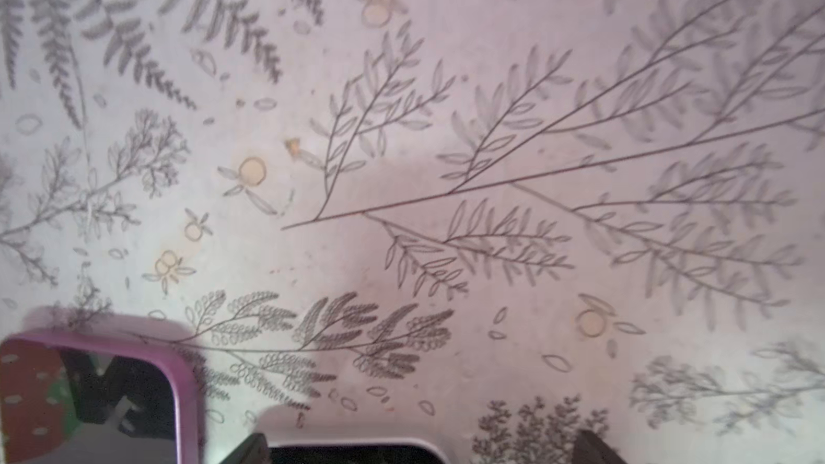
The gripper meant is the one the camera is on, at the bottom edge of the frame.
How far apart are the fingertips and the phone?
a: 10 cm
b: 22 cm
a
